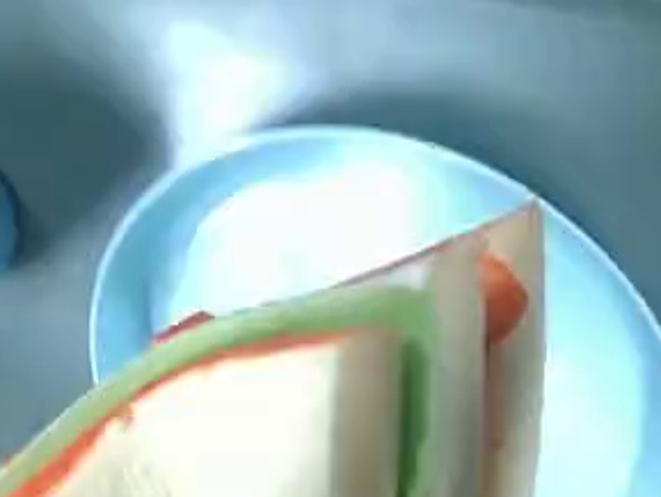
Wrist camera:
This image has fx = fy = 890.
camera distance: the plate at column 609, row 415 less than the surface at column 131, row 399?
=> no
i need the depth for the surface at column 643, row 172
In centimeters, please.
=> I'd estimate 21 centimeters.
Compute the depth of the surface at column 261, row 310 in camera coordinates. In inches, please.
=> Estimated at 5 inches.
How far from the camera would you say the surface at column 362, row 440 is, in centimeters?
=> Its depth is about 12 centimeters.
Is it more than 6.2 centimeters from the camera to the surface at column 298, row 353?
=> yes
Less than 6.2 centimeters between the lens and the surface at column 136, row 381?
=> no
